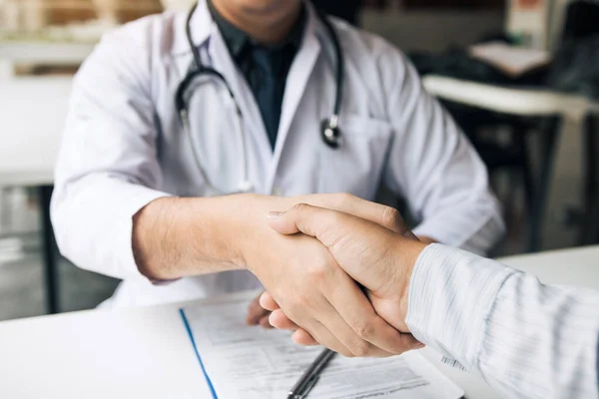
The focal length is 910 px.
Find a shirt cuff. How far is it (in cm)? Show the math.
Pixel: (453, 301)
Endpoints: (450, 362), (456, 248)
Size in the image = √((456 - 450)² + (362 - 248)²) = 114 px
Physical size ≈ 8.5 cm
Depth = focal length · physical size / size in the image = 910 · 8.5 / 114 = 67.9 cm
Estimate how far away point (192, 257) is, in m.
0.861
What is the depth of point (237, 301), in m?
0.898
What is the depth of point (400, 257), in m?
0.720
